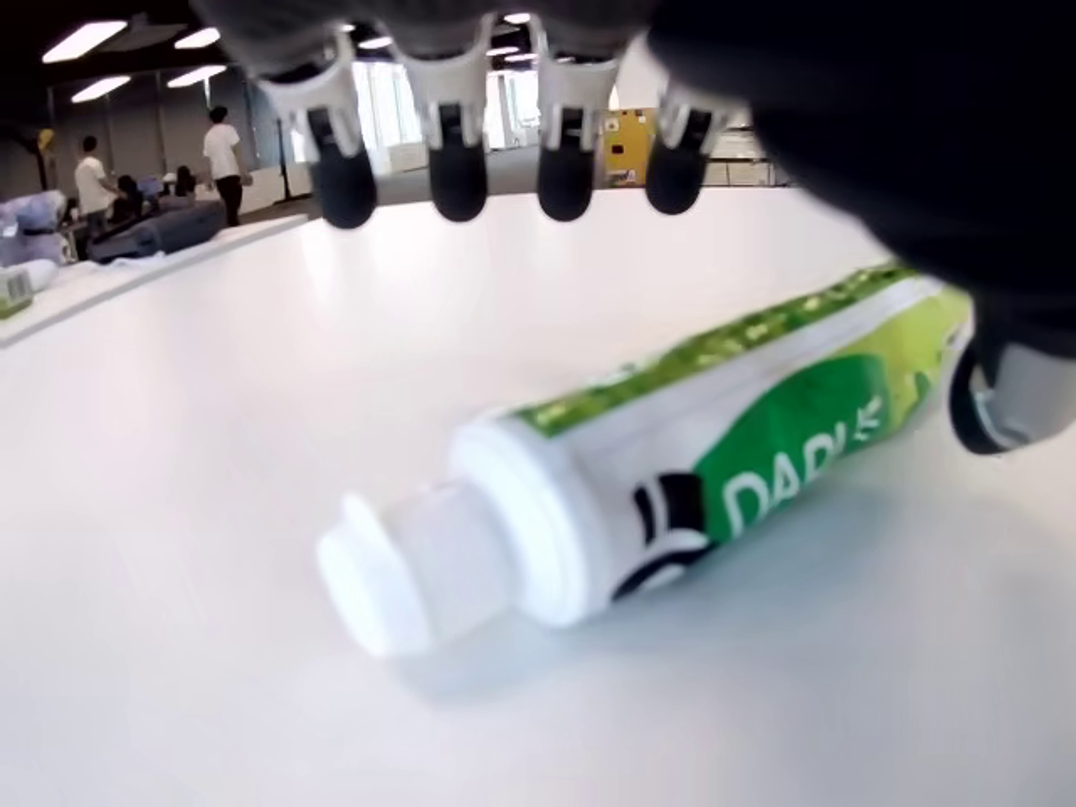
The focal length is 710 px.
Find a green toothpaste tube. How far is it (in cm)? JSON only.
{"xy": [589, 495], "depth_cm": 7.0}
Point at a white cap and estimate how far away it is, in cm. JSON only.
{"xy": [416, 575], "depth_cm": 6.5}
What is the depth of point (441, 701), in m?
0.073
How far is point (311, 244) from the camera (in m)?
0.462
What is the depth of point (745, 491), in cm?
8.5
